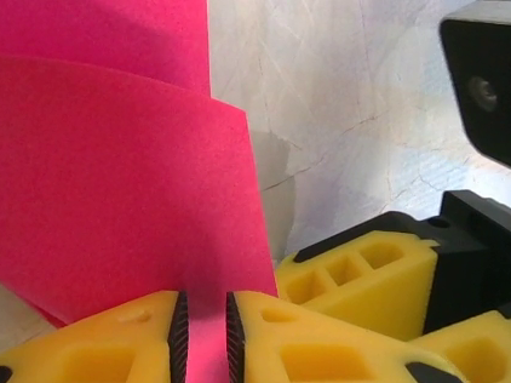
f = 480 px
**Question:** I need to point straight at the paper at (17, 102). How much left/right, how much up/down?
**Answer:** 2.8 cm to the left and 4.6 cm up should do it.

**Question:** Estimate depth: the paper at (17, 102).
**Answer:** It's about 6.9 cm away.

